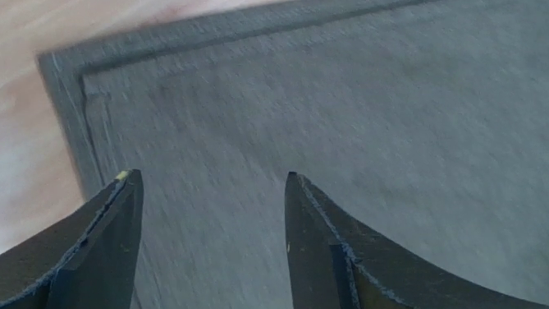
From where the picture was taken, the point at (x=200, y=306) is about 27.8 centimetres away.
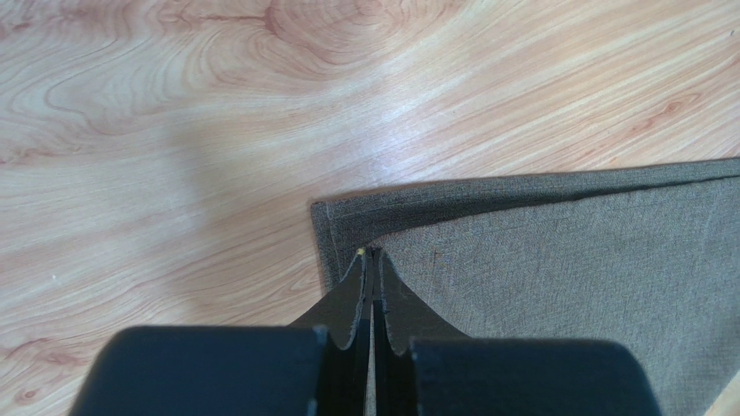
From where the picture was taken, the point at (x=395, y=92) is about 16.4 centimetres away.
